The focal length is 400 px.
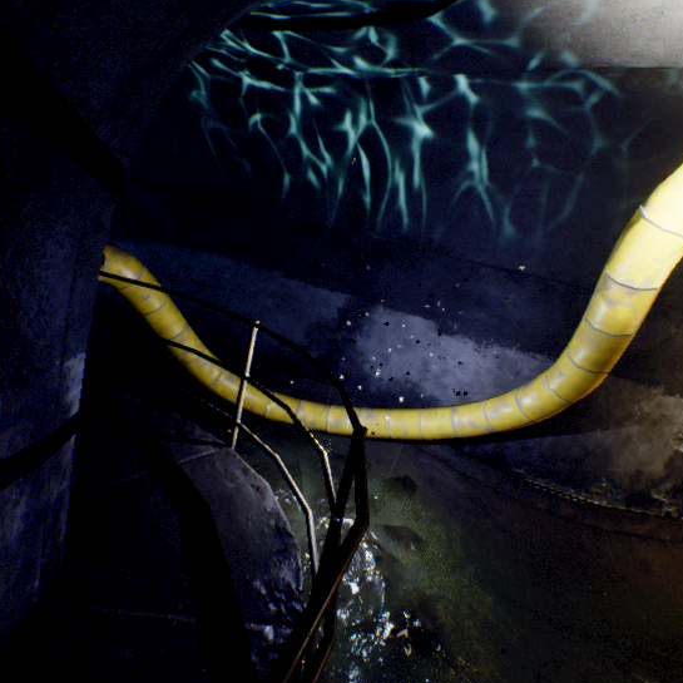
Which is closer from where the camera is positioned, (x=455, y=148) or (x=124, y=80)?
(x=124, y=80)

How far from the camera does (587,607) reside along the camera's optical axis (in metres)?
4.04

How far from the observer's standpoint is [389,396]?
629cm

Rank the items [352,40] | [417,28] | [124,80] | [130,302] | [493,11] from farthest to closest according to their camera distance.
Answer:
[130,302], [352,40], [417,28], [493,11], [124,80]

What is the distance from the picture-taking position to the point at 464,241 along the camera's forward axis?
525 centimetres

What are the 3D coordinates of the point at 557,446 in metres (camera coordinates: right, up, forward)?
(2.71, -1.32, 4.97)

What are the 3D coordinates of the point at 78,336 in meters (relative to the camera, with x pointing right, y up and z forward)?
(-1.22, 0.02, 1.90)

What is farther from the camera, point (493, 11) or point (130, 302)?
point (130, 302)

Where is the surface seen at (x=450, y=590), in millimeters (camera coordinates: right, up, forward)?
(1108, -2517, 4040)

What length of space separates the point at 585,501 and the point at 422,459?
2.05 metres

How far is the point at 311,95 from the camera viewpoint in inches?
194

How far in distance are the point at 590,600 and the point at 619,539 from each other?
3.50 ft

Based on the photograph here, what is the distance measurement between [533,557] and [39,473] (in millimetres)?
4801

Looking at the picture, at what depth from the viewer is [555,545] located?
4.66 m

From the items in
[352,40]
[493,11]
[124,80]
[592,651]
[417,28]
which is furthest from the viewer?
[592,651]

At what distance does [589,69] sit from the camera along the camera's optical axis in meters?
3.08

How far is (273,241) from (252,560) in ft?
17.1

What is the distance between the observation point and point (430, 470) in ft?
18.1

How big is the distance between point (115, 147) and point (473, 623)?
4.54 metres

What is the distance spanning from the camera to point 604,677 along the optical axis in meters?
3.48

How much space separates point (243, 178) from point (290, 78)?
1987 mm

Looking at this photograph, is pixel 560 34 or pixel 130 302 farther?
pixel 130 302

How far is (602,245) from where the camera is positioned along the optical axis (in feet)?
13.9
